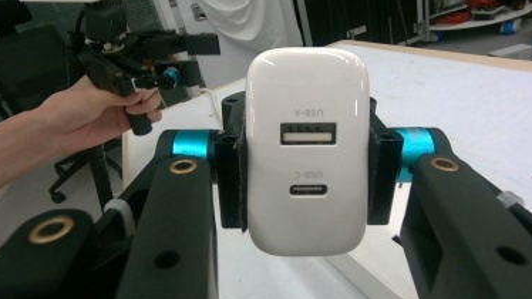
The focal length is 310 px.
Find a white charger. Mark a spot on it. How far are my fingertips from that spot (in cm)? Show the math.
Where the fingertips would meet: at (295, 151), depth ≈ 11.2 cm
White charger: at (307, 98), depth ≈ 8.8 cm
Forward = object depth - fingertip depth = 8.8 - 11.2 = -2.4 cm
Right of the fingertips ≈ 0.2 cm
Down from the fingertips ≈ -1.6 cm
Distance = sqrt(forward^2 + right^2 + down^2) = sqrt((-2.4)^2 + 0.2^2 + (-1.6)^2) = 2.9 cm
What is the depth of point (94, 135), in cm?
34.6
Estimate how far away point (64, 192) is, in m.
1.948
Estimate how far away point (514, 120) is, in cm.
31.0
